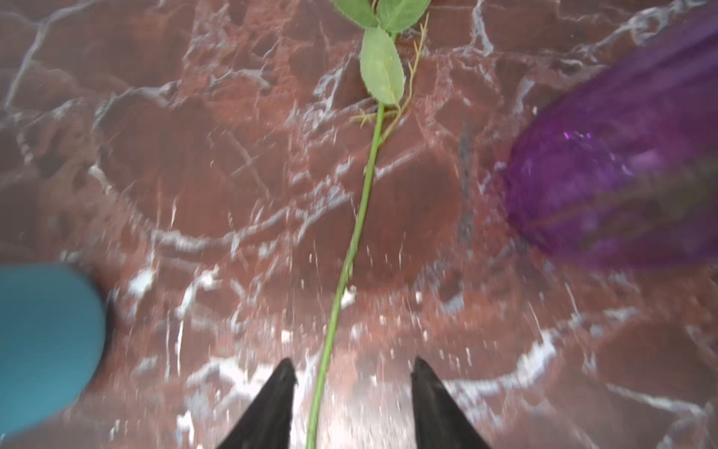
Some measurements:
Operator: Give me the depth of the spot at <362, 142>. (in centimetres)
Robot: 19.8 centimetres
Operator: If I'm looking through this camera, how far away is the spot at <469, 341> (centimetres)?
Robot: 17.4 centimetres
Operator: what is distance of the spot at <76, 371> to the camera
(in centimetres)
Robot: 16.5 centimetres
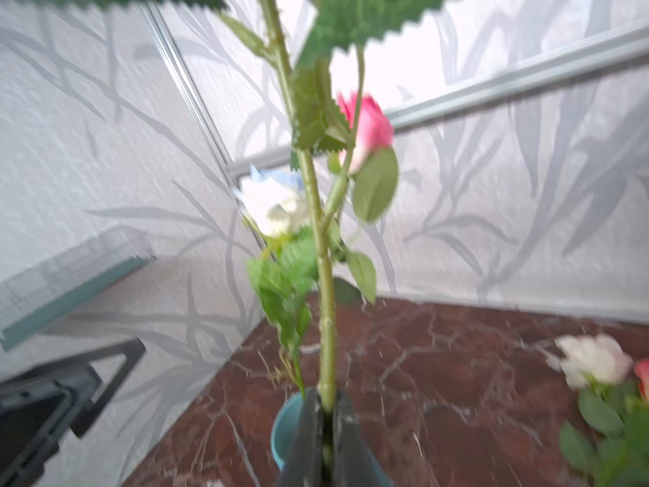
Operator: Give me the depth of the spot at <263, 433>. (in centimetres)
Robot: 51.2 centimetres
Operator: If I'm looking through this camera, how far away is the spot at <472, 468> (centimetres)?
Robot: 36.0 centimetres
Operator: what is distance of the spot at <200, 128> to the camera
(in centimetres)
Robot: 73.9 centimetres
